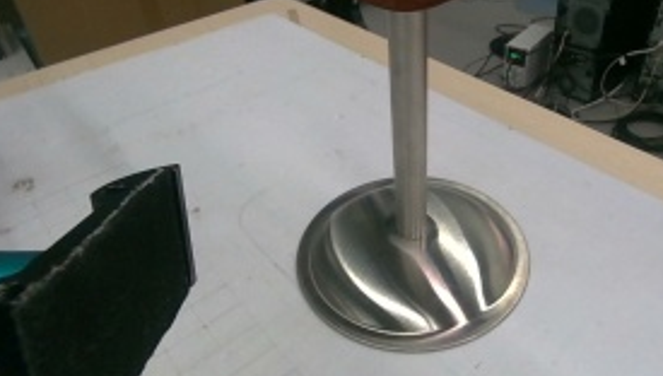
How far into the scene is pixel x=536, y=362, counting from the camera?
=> 27cm
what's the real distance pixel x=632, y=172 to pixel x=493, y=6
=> 219cm
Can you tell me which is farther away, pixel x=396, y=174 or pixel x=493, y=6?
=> pixel x=493, y=6
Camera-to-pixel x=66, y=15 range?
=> 181cm
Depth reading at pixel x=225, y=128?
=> 48cm
